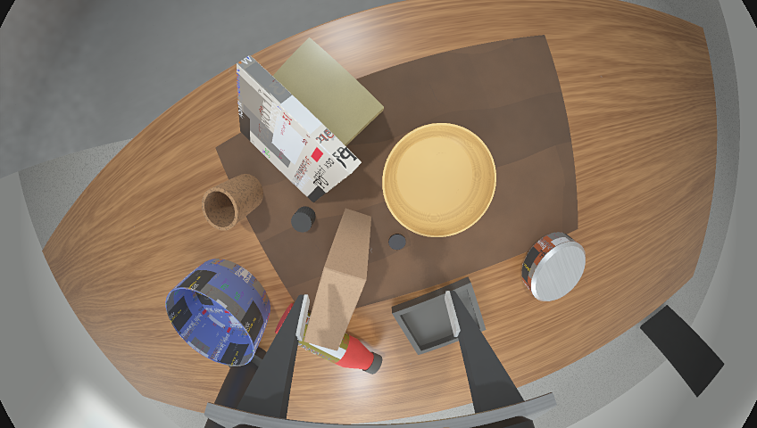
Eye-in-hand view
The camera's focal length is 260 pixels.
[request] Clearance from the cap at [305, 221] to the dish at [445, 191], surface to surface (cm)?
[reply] 7.5
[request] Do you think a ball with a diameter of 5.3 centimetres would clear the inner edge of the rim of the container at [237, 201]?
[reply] No.
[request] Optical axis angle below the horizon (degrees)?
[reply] 70
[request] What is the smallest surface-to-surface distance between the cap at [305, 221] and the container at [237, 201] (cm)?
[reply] 4.0
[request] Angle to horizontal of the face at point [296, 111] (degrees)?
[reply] 37
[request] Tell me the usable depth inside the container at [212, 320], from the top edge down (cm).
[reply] 6.4
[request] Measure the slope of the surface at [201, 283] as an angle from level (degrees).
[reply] 89
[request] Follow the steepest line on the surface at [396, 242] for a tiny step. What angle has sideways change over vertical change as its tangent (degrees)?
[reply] 90
